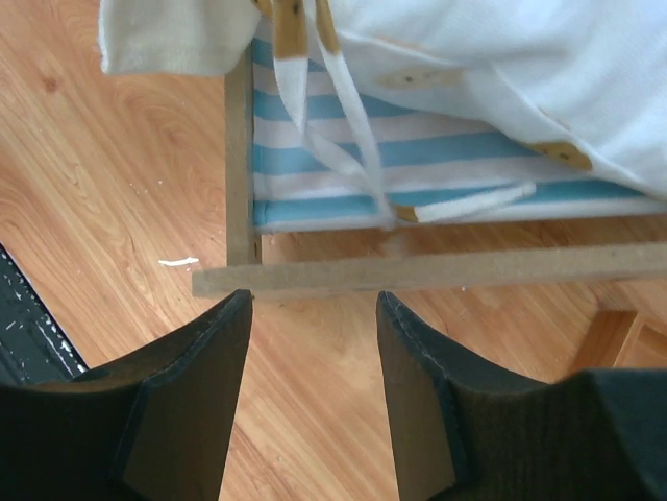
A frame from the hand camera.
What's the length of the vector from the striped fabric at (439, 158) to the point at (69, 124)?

Best guess: 0.329 m.

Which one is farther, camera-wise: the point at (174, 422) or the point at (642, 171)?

The point at (642, 171).

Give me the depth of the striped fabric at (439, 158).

The striped fabric at (439, 158) sits about 0.261 m away.

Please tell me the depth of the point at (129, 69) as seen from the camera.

Estimated at 0.176 m.

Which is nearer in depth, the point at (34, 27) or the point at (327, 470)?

The point at (327, 470) is in front.

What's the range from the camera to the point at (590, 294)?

About 0.340 m from the camera.

